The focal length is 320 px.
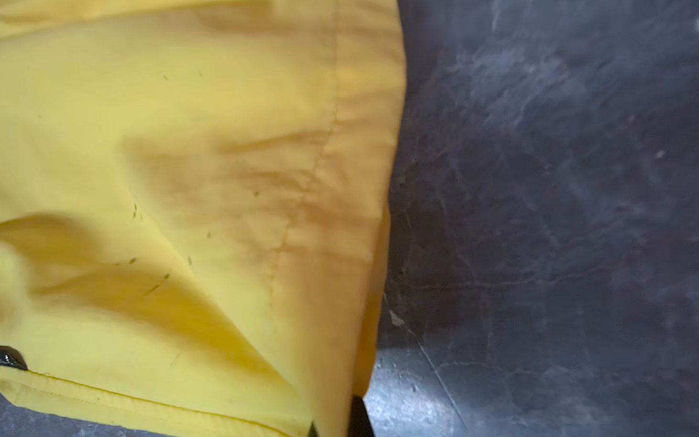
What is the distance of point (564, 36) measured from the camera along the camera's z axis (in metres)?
0.125

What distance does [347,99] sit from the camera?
0.466ft

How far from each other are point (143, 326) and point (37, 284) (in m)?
0.071

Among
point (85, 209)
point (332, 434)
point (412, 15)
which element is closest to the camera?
point (332, 434)

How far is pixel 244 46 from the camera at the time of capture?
5.35 inches

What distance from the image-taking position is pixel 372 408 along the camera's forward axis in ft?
0.453

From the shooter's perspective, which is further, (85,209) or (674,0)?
(85,209)

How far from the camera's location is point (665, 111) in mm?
115

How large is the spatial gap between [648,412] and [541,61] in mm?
121

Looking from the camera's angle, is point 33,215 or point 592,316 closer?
point 592,316

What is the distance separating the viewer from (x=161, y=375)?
0.477 ft

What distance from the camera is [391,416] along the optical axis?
13.6 centimetres

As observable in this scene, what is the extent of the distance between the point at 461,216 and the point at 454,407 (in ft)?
0.238

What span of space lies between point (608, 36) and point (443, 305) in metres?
0.108

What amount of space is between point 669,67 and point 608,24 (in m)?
0.024

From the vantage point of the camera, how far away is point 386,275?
0.138m

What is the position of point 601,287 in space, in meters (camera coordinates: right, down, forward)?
(0.089, 0.023, 0.117)

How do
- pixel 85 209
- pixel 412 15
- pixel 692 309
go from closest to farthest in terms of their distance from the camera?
pixel 692 309
pixel 412 15
pixel 85 209

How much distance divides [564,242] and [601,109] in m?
0.046

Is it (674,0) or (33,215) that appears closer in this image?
(674,0)

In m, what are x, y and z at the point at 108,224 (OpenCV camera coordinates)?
(-0.125, 0.003, 0.160)

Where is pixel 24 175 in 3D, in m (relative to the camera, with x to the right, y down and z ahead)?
(-0.190, -0.023, 0.179)

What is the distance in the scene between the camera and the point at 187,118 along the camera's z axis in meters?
0.142
